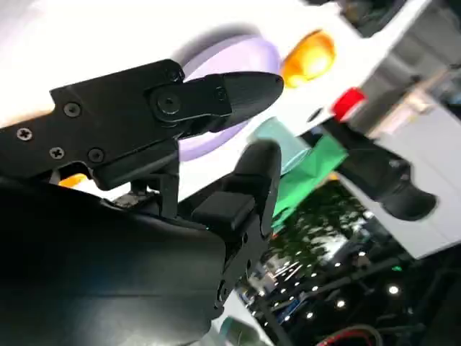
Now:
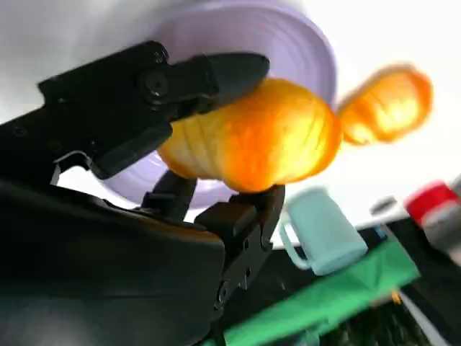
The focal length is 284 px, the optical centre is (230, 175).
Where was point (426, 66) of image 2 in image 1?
[329, 26]
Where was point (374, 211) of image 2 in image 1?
[310, 120]
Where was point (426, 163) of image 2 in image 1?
[339, 79]
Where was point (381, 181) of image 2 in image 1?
[311, 99]
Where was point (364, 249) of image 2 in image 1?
[308, 151]
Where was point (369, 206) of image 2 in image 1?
[306, 119]
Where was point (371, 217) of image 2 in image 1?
[308, 124]
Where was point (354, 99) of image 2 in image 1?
[288, 60]
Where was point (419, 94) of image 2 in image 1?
[327, 50]
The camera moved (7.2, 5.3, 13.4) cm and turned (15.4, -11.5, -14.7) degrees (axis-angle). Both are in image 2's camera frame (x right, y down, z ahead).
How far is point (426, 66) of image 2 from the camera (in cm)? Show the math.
Match in image 1: (329, 26)
Lens distortion: small
Corrected for the turn = (329, 26) rotated by (-15.4, 11.5, 14.7) degrees = (413, 139)
Shift in y = 139 - 66 = 73 px
Pixels from centre = 139 - 175 = -36 px
Depth = (focal length * move down - pixels from centre * move ahead) / shift = (284 * 5.3 - (-36) * 13.4) / 73 = (1505.2 - (-482.4)) / 73 = 1987.6 / 73 = 27.2 cm
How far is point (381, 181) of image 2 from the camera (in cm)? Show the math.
Match in image 1: (311, 99)
Lens distortion: small
Corrected for the turn = (311, 99) rotated by (-15.4, 11.5, 14.7) degrees = (382, 205)
Shift in y = 205 - 181 = 24 px
Pixels from centre = 205 - 175 = 30 px
Depth = (focal length * move down - pixels from centre * move ahead) / shift = (284 * 5.3 - 30 * 13.4) / 24 = (1505.2 - 402) / 24 = 1103.2 / 24 = 46.0 cm
